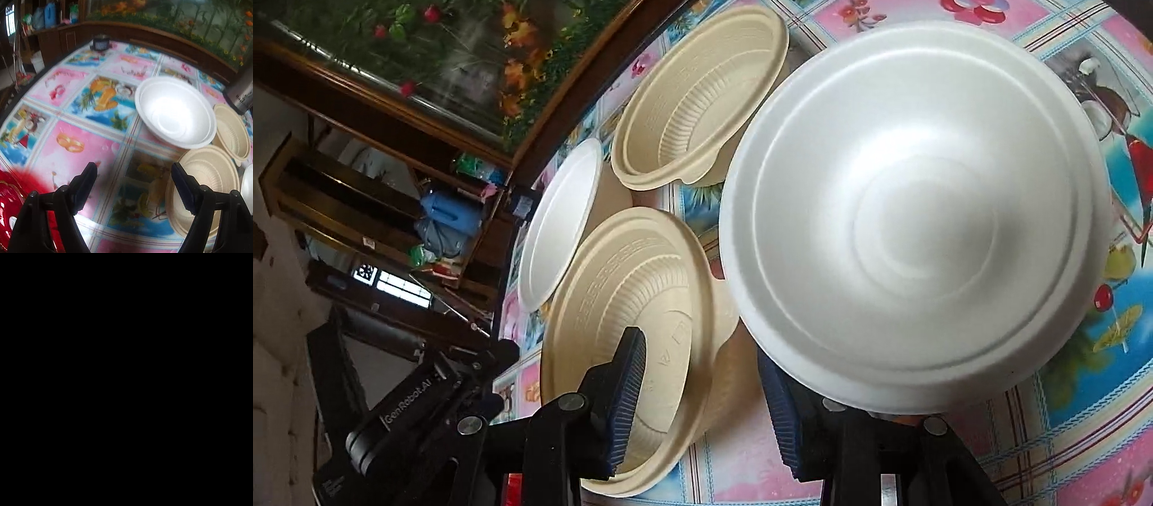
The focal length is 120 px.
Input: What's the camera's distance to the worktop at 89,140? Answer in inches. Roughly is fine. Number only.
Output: 7
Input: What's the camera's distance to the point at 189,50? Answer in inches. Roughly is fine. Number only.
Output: 31
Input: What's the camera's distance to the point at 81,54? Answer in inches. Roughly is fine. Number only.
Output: 13
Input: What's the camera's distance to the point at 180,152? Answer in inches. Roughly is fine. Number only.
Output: 7
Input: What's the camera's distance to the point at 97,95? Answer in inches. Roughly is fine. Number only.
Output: 9
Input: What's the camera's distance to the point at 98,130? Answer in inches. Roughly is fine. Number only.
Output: 8
